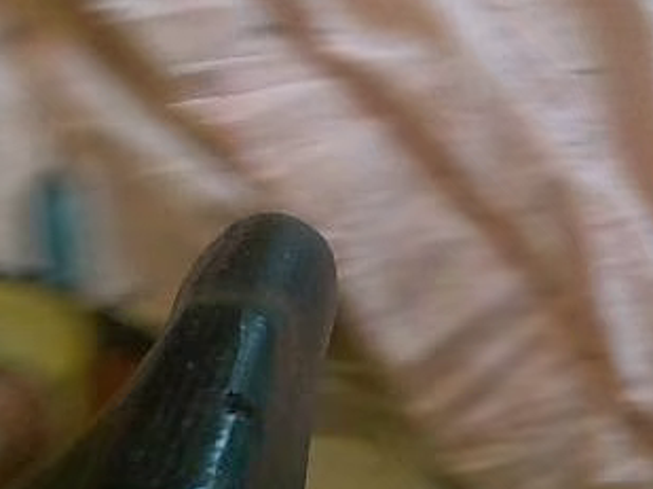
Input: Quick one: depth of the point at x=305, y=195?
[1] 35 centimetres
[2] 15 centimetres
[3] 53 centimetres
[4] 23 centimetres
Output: 4
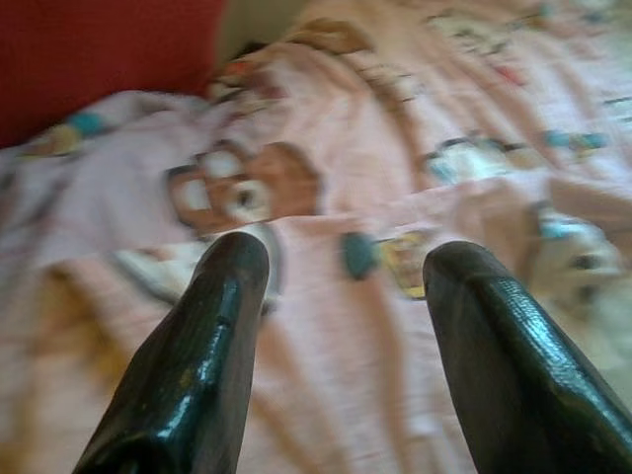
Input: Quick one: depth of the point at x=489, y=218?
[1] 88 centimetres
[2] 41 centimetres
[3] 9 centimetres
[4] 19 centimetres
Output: 2
